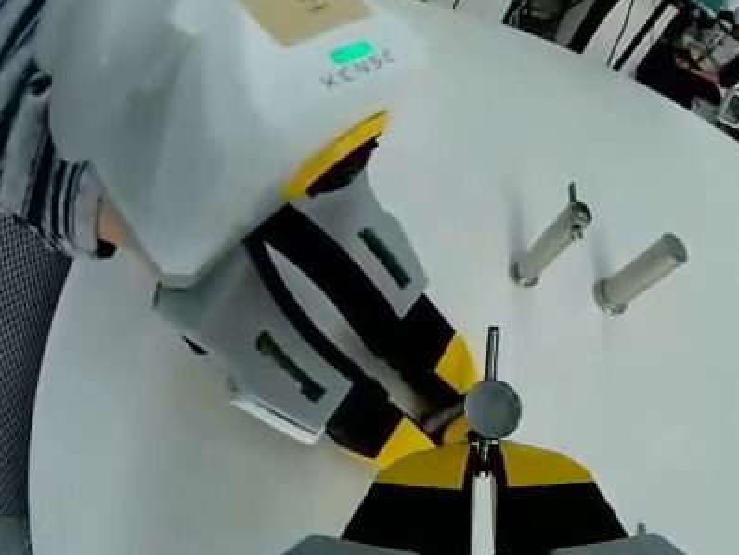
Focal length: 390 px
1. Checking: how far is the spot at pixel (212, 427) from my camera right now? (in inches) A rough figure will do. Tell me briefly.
6 inches.
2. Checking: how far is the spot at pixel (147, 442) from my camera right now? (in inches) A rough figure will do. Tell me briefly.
6 inches.
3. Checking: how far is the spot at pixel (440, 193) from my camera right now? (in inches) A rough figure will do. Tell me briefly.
9 inches.
